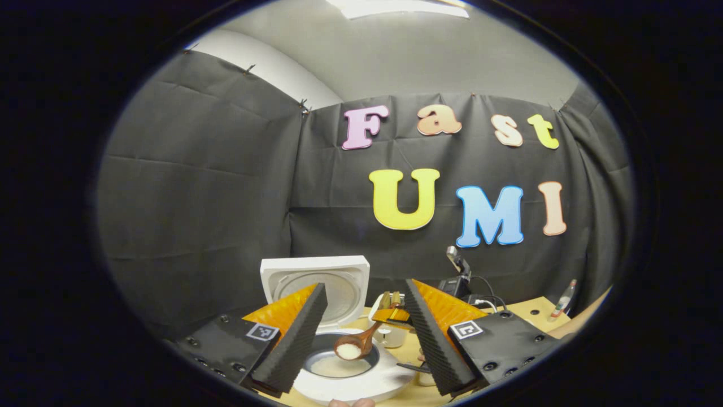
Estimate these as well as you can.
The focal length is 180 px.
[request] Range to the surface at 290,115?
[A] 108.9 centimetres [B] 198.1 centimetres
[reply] A
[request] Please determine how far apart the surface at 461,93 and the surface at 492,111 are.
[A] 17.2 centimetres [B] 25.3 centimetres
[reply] B
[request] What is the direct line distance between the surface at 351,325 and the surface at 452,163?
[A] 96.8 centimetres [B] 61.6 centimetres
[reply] A
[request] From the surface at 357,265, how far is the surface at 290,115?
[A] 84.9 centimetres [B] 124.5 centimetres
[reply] B
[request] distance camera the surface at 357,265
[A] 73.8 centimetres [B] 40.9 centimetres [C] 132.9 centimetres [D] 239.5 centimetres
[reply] B
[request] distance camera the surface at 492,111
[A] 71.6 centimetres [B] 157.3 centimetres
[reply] A
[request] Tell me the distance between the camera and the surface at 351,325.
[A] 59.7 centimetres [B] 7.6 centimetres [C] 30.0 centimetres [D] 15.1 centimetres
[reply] A
